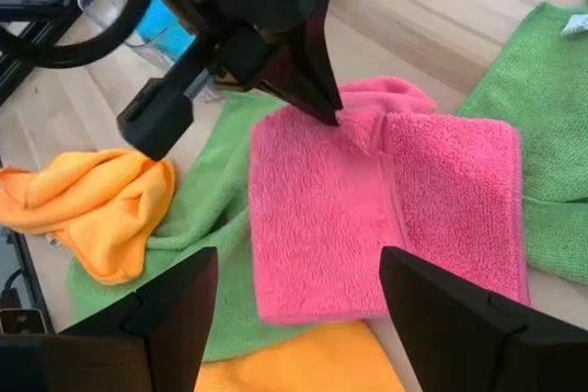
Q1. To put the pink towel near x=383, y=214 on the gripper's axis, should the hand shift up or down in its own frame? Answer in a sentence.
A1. Go down.

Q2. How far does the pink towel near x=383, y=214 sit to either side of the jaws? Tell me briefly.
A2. About 6.9 cm to the right.

